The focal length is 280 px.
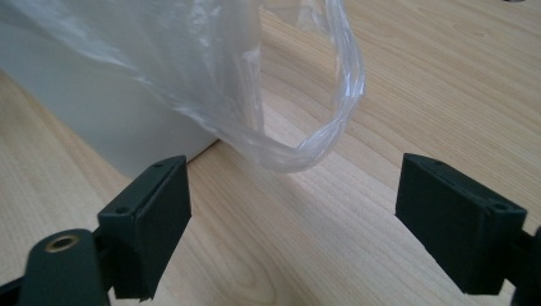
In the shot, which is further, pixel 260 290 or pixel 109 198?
pixel 109 198

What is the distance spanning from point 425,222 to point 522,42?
287mm

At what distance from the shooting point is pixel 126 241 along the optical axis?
64 mm

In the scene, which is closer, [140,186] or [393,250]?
[140,186]

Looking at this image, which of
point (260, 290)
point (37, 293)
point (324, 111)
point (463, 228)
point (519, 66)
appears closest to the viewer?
point (37, 293)

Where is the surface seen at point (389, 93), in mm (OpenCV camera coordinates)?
(96, -48, 223)

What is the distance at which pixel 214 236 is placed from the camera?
0.535 feet

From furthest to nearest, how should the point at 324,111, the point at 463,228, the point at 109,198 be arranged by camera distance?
1. the point at 324,111
2. the point at 109,198
3. the point at 463,228

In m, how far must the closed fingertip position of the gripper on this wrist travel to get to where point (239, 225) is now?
0.071

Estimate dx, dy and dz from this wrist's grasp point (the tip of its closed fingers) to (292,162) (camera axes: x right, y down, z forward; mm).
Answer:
(6, 0, 74)

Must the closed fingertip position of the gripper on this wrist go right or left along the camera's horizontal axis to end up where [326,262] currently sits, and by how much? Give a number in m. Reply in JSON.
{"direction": "right", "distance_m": 0.023}

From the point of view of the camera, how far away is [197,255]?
15.7cm

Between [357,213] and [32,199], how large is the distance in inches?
8.00

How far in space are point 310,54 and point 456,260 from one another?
210 mm

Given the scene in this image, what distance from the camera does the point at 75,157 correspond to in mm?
189

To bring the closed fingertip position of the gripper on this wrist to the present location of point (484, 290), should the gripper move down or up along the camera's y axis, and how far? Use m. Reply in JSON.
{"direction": "down", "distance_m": 0.027}

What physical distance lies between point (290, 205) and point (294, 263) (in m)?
0.034

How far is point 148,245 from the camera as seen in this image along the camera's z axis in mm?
68

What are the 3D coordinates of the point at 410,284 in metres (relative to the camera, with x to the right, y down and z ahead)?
(0.077, 0.073, 0.151)

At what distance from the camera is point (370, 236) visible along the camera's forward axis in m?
0.164

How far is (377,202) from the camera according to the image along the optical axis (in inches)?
6.90

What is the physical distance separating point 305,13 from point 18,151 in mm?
261

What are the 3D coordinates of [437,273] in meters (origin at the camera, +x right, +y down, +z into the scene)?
(0.094, 0.068, 0.154)

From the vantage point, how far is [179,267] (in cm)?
15.3

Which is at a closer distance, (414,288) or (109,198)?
(414,288)

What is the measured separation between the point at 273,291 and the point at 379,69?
19.4 centimetres

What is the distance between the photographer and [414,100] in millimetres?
219
